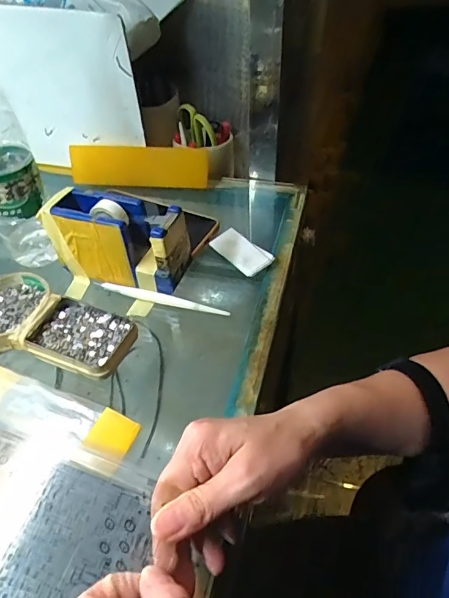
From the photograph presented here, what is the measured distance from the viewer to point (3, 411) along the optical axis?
33.1 cm

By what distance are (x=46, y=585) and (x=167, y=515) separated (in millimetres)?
90

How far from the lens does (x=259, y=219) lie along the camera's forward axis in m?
0.609

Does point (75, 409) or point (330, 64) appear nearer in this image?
point (75, 409)

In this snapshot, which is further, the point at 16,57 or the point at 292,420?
the point at 16,57

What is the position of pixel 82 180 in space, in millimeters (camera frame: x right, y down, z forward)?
(-197, -165, 594)

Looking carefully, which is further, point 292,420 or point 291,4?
point 291,4

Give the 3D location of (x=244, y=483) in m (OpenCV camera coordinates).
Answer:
(0.011, 0.103, 0.237)

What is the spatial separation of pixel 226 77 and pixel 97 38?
0.179 metres

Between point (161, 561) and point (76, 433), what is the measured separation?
122 millimetres

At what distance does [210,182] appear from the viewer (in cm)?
57.6

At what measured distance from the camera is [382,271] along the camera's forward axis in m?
1.853

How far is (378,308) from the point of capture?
1.871 meters

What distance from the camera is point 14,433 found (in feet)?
1.044

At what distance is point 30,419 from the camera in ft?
1.070

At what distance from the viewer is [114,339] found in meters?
0.382

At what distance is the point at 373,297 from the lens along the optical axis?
1.912 meters

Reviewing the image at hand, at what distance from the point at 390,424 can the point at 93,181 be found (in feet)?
1.593

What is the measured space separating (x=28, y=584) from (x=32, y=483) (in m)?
0.061

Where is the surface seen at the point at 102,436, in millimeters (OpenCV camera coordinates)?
(-91, 103, 319)

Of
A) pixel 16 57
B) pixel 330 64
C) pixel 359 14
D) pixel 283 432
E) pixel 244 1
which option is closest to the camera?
pixel 283 432

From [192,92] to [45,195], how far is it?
0.311 metres

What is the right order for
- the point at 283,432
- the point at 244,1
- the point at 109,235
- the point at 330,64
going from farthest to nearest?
1. the point at 330,64
2. the point at 244,1
3. the point at 109,235
4. the point at 283,432
